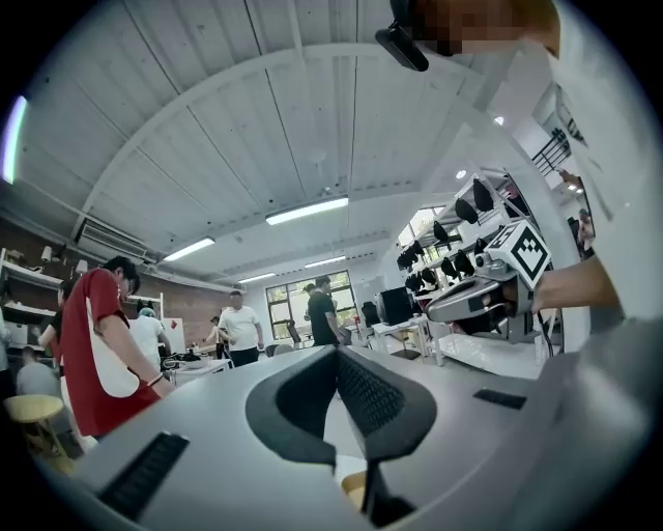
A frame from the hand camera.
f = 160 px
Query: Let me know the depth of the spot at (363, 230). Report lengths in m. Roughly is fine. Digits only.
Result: 4.1
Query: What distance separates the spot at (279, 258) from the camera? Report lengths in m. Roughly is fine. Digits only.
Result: 4.4
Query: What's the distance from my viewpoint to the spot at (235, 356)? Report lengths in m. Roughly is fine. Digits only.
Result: 1.9
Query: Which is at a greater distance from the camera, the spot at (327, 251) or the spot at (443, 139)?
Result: spot at (327, 251)
